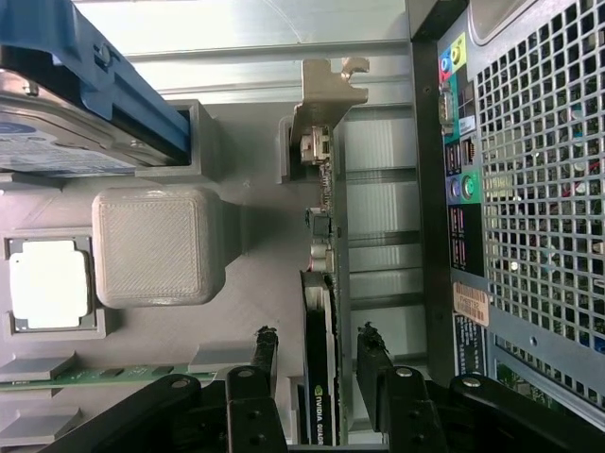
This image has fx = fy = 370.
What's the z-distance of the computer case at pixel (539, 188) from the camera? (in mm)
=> 139mm
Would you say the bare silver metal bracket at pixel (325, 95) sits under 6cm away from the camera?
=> no
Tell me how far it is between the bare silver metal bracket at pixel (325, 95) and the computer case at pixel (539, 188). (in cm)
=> 9.2cm
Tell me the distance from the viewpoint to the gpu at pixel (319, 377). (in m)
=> 0.154m
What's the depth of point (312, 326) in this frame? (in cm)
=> 15.3cm
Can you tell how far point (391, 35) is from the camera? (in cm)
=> 22.9cm
